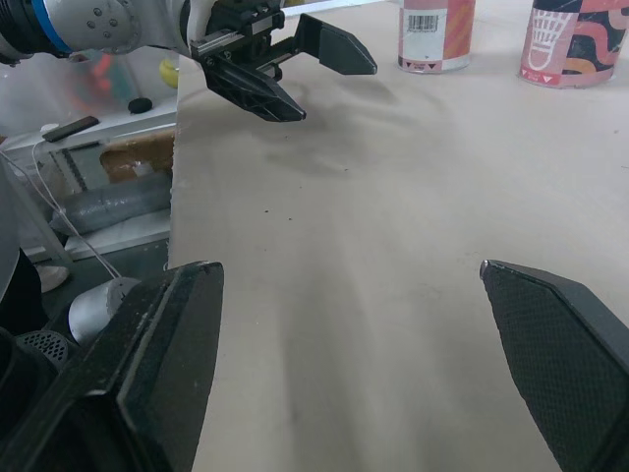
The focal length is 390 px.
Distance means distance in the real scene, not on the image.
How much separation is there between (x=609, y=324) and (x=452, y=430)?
0.059 metres

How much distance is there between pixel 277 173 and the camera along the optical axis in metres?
0.235

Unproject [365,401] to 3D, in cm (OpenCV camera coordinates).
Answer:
(1.5, 5.1, 11.9)

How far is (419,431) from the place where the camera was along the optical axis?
0.109m

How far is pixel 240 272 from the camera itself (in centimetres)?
17.2

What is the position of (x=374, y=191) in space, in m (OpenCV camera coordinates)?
(0.033, -0.025, 0.211)

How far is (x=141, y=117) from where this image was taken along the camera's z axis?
45.85 inches

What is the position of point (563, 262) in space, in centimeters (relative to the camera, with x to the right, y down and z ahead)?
(10.0, 1.0, 15.3)

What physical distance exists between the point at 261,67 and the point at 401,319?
0.716 ft

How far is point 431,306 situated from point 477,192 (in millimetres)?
84

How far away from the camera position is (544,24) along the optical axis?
27.5cm

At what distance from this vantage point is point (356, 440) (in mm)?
110

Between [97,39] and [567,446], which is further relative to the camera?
[97,39]

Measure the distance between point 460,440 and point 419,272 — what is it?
68mm

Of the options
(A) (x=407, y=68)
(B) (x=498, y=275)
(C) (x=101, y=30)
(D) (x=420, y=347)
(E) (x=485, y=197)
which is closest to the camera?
(B) (x=498, y=275)

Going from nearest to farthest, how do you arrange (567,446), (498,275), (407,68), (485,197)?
(567,446) → (498,275) → (485,197) → (407,68)

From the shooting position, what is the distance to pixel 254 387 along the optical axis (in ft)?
0.415

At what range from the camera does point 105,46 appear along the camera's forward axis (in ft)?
0.904

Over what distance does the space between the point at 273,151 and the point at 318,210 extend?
72 millimetres

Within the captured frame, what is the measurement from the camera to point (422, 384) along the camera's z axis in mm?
120

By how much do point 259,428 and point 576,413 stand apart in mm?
84

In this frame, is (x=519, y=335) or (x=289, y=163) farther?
(x=289, y=163)
